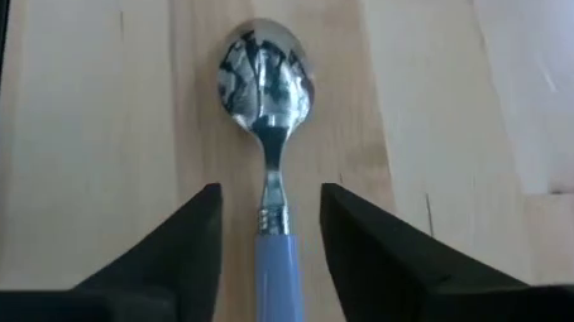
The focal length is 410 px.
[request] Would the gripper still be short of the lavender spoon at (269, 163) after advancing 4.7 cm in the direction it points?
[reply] no
